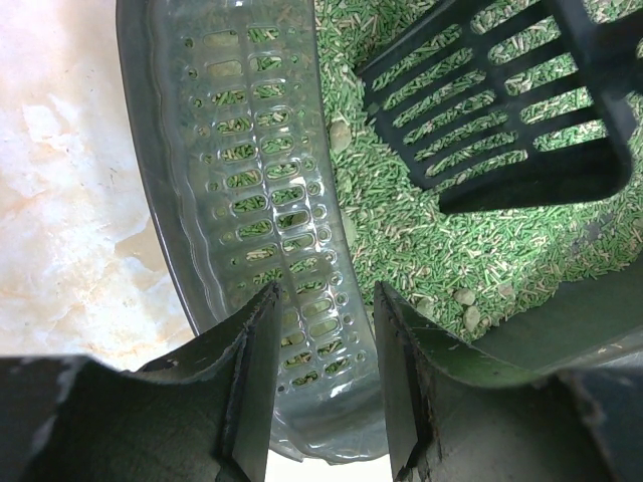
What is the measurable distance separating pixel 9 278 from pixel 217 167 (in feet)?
0.46

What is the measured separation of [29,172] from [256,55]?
133 mm

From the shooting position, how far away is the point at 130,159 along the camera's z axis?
20.1cm

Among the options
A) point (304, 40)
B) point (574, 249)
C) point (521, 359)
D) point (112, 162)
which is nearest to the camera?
point (304, 40)

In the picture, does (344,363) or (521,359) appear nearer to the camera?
(344,363)

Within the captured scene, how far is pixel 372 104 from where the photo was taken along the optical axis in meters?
0.21

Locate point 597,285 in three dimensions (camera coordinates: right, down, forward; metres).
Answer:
(0.198, 0.032, 0.284)

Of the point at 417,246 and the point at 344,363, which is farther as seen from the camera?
the point at 417,246

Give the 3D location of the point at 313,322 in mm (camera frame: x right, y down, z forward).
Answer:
(-5, 35, 167)

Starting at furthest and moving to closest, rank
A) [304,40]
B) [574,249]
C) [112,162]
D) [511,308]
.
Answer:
[574,249] > [511,308] > [112,162] > [304,40]

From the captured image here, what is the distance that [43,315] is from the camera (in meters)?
0.20

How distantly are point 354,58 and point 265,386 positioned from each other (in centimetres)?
16.3

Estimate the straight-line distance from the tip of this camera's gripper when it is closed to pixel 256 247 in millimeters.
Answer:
33

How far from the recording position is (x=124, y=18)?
0.13 meters

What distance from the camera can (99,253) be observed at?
20.6 centimetres

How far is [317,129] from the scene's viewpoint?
15.7 cm

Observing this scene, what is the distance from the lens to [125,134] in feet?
0.65

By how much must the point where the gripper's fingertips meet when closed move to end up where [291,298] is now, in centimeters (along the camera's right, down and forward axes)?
(-1.5, 0.4, 1.3)

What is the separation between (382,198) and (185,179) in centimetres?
12.0

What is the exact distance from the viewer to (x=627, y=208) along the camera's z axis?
29.3 cm

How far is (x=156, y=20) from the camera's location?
0.13 m

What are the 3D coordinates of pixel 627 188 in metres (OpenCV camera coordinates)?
(0.222, -0.039, 0.287)

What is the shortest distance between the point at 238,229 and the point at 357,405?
0.310ft

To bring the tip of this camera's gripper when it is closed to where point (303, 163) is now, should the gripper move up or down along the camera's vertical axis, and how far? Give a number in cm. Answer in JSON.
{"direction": "up", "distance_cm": 5.0}

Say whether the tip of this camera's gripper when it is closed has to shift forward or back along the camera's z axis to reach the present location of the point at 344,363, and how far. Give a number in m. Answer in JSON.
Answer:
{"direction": "forward", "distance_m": 0.026}

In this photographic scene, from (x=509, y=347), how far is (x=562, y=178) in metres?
0.12

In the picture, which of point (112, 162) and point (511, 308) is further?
point (511, 308)
